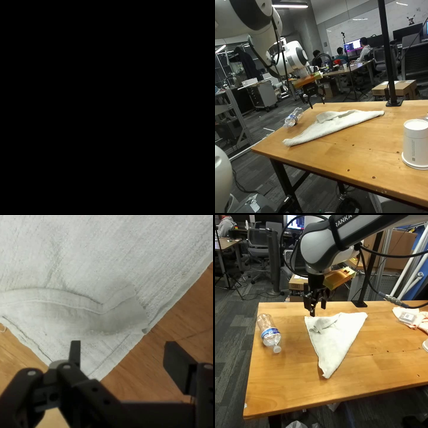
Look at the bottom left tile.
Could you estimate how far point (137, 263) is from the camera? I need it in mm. About 227 mm from the camera.
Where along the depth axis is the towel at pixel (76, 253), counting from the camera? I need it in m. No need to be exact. Its depth is about 0.23 m.
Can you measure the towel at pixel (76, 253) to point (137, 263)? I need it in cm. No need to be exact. Best guess: 7 cm.
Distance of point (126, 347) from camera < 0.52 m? Yes
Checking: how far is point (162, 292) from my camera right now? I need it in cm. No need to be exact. 24 cm.
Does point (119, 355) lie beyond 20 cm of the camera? Yes
